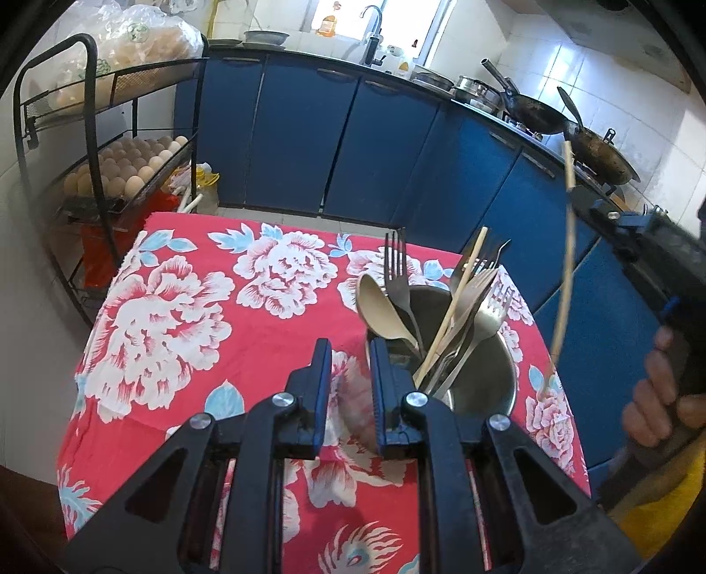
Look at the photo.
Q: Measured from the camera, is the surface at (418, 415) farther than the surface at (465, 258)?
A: no
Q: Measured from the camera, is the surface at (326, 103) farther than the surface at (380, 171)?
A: no
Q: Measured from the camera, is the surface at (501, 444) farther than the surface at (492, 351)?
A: no
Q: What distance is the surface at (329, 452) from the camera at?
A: approximately 171 millimeters
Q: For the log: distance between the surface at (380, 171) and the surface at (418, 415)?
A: approximately 1267 millimeters
